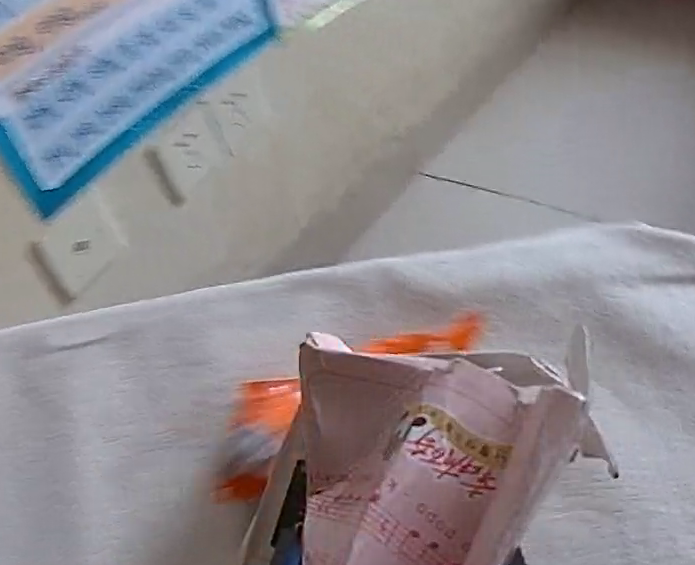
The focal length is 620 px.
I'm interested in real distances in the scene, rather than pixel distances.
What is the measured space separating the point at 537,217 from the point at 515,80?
0.508m

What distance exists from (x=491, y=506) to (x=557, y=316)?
0.203 metres

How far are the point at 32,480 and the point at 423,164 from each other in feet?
3.317

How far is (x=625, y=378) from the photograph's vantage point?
0.829 ft

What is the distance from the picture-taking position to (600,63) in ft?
4.551

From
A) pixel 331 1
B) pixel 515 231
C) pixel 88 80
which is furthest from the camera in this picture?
pixel 515 231

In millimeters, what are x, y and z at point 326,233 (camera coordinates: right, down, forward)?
(-34, -80, 992)

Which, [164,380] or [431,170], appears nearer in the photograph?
[164,380]

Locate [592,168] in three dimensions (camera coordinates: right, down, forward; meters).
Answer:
(0.458, -0.231, 1.098)

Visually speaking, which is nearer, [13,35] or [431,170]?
[13,35]

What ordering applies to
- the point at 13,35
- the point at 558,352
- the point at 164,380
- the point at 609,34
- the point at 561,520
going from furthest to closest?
the point at 609,34 → the point at 13,35 → the point at 164,380 → the point at 558,352 → the point at 561,520

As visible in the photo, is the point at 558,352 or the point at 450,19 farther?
the point at 450,19

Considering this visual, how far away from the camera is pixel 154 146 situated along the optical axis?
67.3cm

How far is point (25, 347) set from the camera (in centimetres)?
35.6

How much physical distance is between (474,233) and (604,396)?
0.795 metres

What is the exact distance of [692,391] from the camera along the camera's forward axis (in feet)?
0.789

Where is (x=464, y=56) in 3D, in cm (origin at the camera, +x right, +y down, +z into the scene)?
(23.1, -47.7, 120.6)

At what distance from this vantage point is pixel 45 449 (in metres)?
0.296

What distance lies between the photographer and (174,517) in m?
0.252

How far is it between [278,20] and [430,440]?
774 millimetres

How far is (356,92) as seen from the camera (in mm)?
955

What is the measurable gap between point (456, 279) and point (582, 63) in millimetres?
1326

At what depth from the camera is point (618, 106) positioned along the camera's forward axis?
124.2 centimetres
